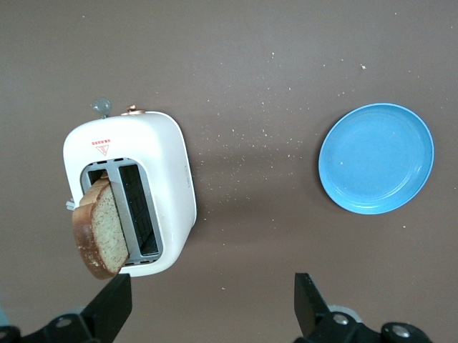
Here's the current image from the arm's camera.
**Quick check: fingertips to the bread at (x=97, y=229), along the approach axis, how far (centimeters)?**
About 14.1 centimeters along the axis.

**Is the toaster at (x=137, y=146) on the gripper's line, within 5 centimeters?**
no

**State the lateral offset of the blue plate at (x=377, y=153) with respect to the gripper tips. Use centimeters.**
Estimate: 27.1 centimeters to the right.

**How far left or right of the fingertips is the bread at (x=97, y=229) (centimeters)?**
Probably 13.8 centimeters to the left.

**Tell me the distance from the viewpoint to the toaster at (x=137, y=146). Use centimeters.**
I'd say 33.9 centimeters.

